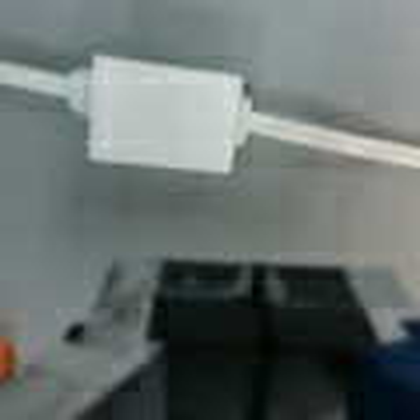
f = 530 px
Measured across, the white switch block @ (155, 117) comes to 29mm.
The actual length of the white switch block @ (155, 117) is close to 43mm.
